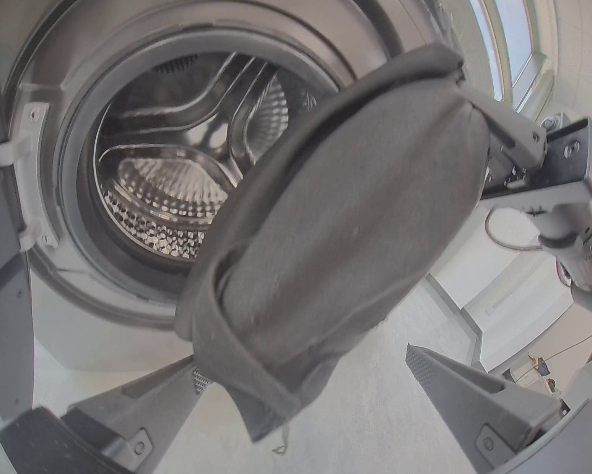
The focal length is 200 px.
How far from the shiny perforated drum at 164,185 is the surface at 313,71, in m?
I'd say 0.43m.
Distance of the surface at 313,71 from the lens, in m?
The surface at 313,71 sits about 0.13m away.
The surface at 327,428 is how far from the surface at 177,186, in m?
It's about 0.80m.
